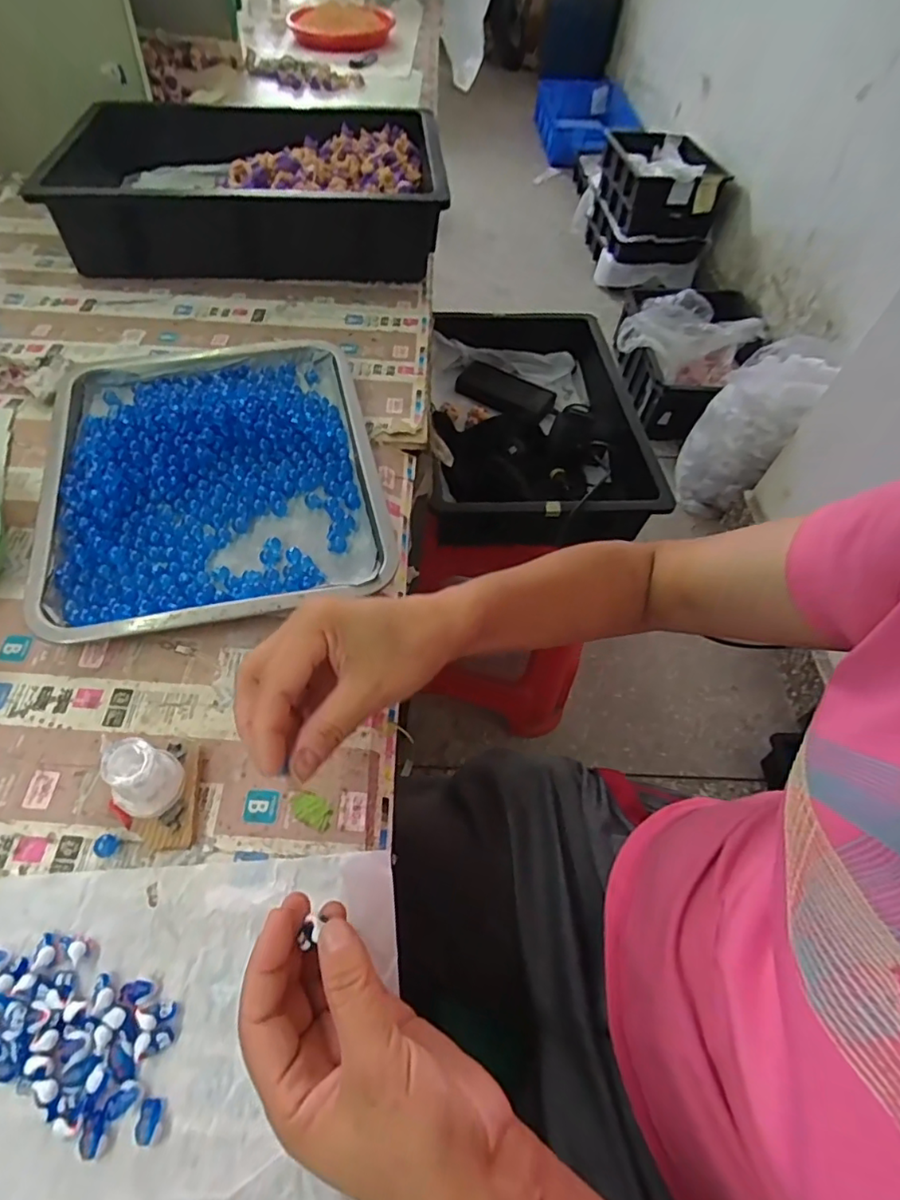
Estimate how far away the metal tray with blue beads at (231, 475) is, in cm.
48.8
